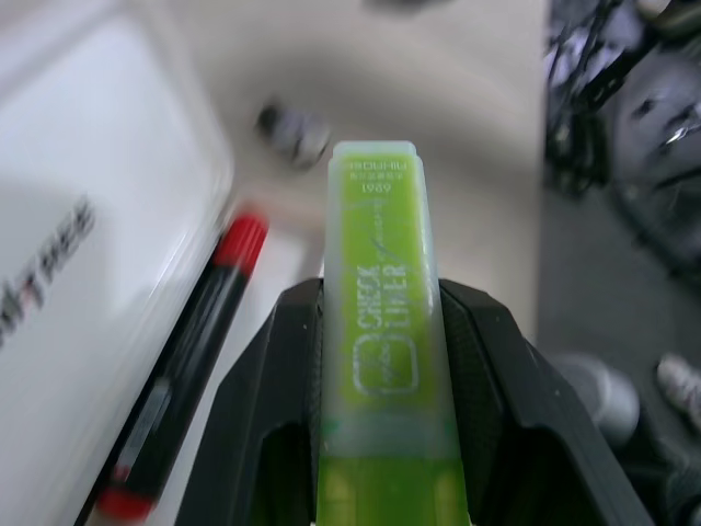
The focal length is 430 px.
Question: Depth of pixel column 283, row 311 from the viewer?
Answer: From the lens, pixel column 283, row 311 is about 7.6 cm away.

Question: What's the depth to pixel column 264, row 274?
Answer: Pixel column 264, row 274 is at a depth of 17.7 cm.

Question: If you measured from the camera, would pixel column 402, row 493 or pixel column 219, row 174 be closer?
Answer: Comparing how far pixel column 402, row 493 and pixel column 219, row 174 are from the camera, the nearer is pixel column 402, row 493.

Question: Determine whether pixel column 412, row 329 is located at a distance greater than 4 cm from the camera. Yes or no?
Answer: yes

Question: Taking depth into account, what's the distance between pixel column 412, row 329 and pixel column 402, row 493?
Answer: The distance of pixel column 412, row 329 from pixel column 402, row 493 is about 2.8 cm.

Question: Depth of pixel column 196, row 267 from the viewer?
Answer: The camera sees pixel column 196, row 267 at a depth of 17.4 cm.

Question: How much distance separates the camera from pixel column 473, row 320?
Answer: The camera sees pixel column 473, row 320 at a depth of 7.1 cm.

